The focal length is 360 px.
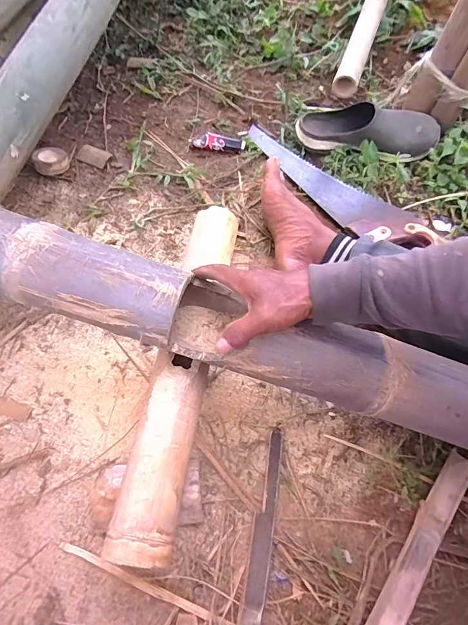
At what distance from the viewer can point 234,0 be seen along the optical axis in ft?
2.934

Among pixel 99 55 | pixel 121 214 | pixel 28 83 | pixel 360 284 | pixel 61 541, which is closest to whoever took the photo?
pixel 360 284

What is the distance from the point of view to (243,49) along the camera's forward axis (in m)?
0.911

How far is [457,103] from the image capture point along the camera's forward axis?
68.9cm

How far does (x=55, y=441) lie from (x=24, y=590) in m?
0.173

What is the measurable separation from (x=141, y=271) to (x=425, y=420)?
0.361m

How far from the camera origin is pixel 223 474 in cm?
48.4

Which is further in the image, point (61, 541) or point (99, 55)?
point (99, 55)

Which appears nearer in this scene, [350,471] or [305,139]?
[350,471]

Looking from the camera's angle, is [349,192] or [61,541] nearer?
[61,541]

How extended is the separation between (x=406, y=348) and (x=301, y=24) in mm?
880

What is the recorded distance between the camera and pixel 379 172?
724mm

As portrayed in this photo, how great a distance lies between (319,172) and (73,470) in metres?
0.679

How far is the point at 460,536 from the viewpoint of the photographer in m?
0.459

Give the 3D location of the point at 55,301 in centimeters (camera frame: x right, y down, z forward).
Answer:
(-19.3, -1.2, 39.1)

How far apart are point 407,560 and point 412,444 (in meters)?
0.145

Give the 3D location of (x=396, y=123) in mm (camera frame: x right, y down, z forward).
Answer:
(309, -357, 690)

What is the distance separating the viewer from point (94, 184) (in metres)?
0.733

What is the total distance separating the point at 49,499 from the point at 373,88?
976 millimetres

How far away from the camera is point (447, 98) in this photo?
69.1 cm

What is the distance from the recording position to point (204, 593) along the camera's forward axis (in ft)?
1.398

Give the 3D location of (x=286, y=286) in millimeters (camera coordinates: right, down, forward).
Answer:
(52, -25, 356)

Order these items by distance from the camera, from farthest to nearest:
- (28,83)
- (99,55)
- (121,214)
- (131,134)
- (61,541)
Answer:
(99,55)
(131,134)
(121,214)
(28,83)
(61,541)
